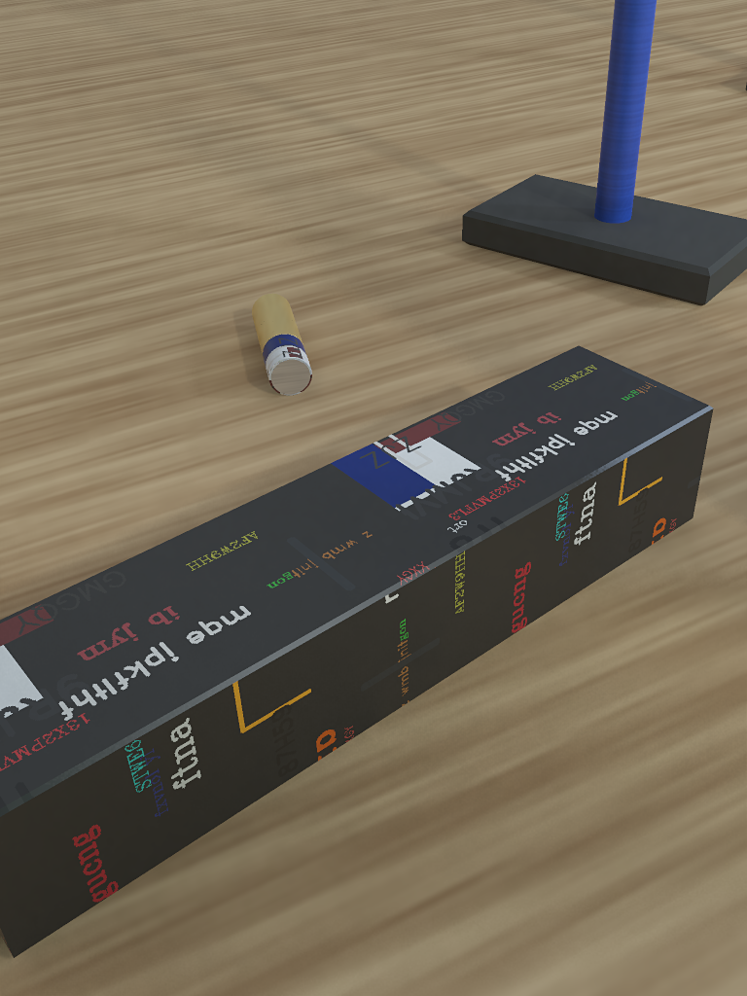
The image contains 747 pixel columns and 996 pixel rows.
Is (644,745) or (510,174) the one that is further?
(510,174)

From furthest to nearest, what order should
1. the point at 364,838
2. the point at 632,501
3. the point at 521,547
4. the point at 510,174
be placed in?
the point at 510,174 > the point at 632,501 > the point at 521,547 > the point at 364,838

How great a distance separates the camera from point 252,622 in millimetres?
200

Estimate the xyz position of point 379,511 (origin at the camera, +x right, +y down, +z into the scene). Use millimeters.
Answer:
(1, 3, 228)

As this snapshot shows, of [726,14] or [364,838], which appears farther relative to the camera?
[726,14]

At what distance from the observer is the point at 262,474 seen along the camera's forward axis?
0.305 meters

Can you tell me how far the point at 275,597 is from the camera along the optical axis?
0.206m

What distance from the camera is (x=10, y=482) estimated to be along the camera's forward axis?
12.03 inches

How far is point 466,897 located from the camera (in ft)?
0.628

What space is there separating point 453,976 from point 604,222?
31.4cm

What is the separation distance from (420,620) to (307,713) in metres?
0.031

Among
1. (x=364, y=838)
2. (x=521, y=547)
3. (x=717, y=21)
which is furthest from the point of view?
(x=717, y=21)

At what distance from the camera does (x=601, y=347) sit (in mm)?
360

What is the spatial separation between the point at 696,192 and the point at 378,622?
35.0 cm

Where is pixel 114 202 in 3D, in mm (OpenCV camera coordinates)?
(-124, -141, 493)

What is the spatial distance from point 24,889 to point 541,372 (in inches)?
6.89

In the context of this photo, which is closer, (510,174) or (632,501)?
(632,501)

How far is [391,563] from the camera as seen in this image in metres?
0.213

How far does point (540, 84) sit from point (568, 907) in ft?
1.831

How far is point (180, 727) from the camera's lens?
185 mm

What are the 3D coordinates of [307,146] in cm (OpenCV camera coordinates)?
(-3.5, -18.8, 55.2)

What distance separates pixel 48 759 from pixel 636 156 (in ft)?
1.067

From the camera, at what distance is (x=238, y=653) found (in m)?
0.194
